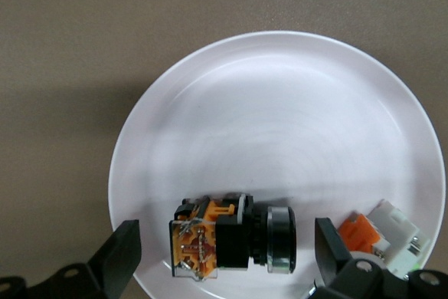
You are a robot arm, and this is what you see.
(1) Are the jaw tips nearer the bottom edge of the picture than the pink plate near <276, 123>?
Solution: Yes.
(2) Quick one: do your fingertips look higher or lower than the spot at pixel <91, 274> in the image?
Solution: In the image, the fingertips appear higher than the spot at pixel <91, 274>.
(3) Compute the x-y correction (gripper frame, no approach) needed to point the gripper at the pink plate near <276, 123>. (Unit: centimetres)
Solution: Move 3 centimetres right and 5 centimetres up.
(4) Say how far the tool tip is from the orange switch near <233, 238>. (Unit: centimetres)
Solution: ~1 centimetre.
